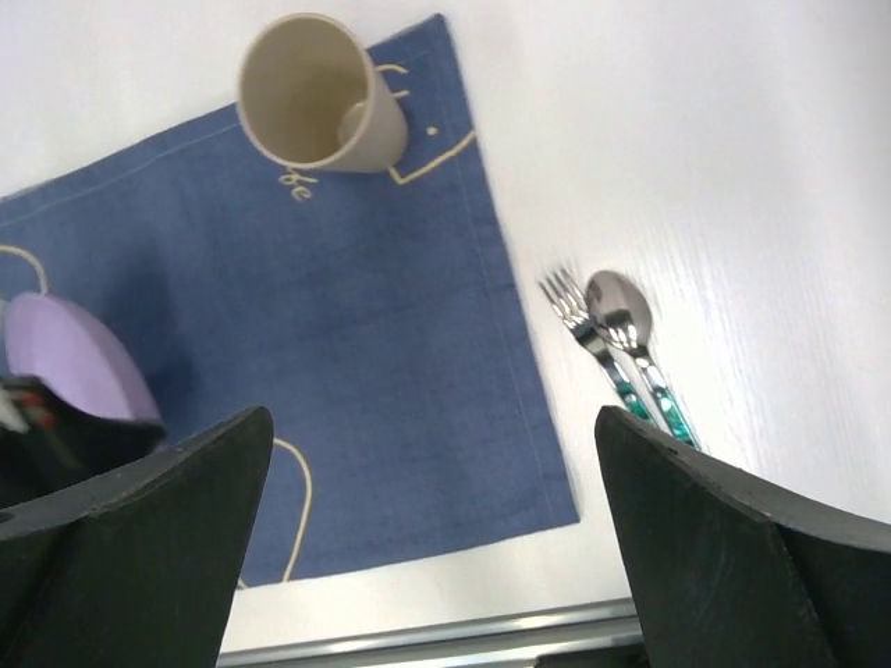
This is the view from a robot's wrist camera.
Question: Which way must you shift to be aligned with the fork: left or right?
1: left
2: right
Answer: 2

Question: In gripper-forward terms, how far away is the fork from the tips?
1: 22 cm
2: 36 cm
Answer: 1

